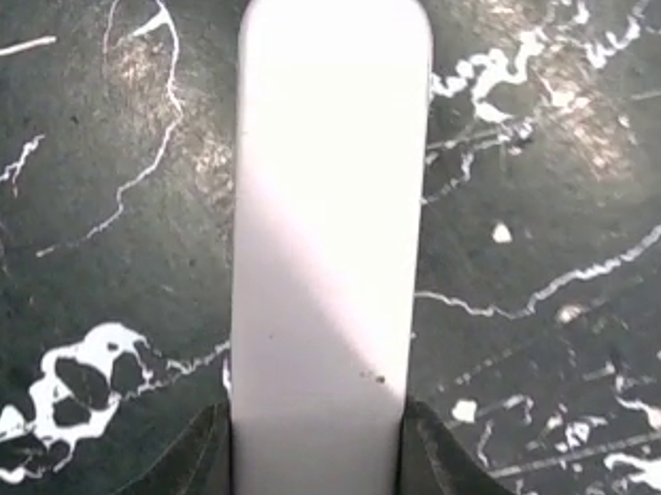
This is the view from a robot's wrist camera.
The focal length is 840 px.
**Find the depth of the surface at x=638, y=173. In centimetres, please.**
Roughly 18.5 centimetres from the viewpoint.

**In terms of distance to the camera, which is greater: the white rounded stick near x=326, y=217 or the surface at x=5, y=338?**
Farther: the surface at x=5, y=338

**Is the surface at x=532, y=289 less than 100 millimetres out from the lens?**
No.

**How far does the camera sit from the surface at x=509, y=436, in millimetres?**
Estimated at 213 millimetres.

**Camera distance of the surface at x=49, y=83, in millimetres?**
It's roughly 181 millimetres from the lens.

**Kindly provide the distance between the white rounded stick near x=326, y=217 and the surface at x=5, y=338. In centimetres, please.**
The distance is about 12.0 centimetres.

